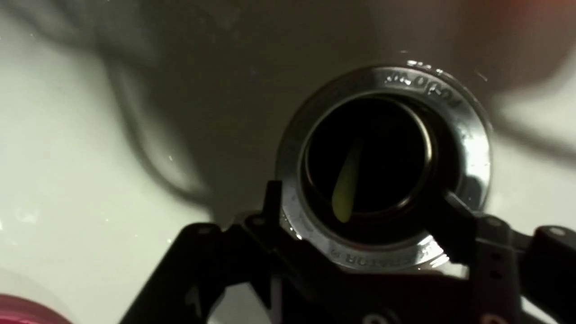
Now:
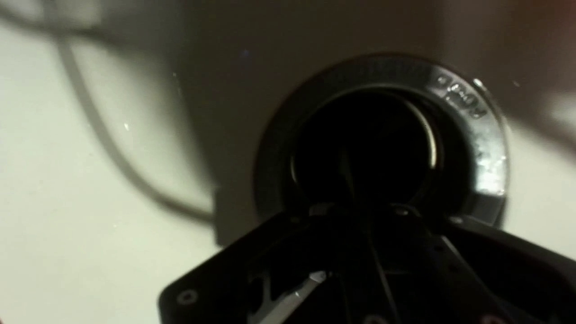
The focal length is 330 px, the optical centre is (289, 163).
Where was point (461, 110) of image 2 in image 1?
[440, 103]
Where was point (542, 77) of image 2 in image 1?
[503, 65]
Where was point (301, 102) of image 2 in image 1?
[307, 116]
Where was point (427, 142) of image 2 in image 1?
[417, 134]
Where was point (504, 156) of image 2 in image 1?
[484, 135]
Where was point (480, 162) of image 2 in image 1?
[465, 143]
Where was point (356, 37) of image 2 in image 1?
[343, 58]
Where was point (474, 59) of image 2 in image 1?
[444, 60]
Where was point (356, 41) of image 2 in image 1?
[344, 61]
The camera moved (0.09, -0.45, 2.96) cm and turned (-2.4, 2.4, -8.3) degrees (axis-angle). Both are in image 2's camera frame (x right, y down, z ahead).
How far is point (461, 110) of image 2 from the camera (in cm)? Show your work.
Same point in image 1: (440, 103)
Lens distortion: small
With the camera's turn undone = (440, 103) rotated by (2.4, -2.4, 8.3) degrees = (433, 111)
Disparity in x = 433 - 461 = -28 px
Pixels from centre = 433 - 289 = 144 px
Depth = (focal length · move right - pixels from centre · move ahead) / disparity = (330 · 0.09 - 144 · 2.96) / (-28) = (29.7 - 426.24) / (-28) = -396.54 / (-28) = 14.2 cm
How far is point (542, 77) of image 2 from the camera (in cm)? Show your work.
Same point in image 1: (503, 65)
Lens distortion: small
With the camera's turn undone = (503, 65) rotated by (2.4, -2.4, 8.3) degrees = (499, 83)
Disparity in x = 499 - 542 = -43 px
Pixels from centre = 499 - 289 = 210 px
Depth = (focal length · move right - pixels from centre · move ahead) / disparity = (330 · 0.09 - 210 · 2.96) / (-43) = (29.7 - 621.6) / (-43) = -591.9 / (-43) = 13.8 cm
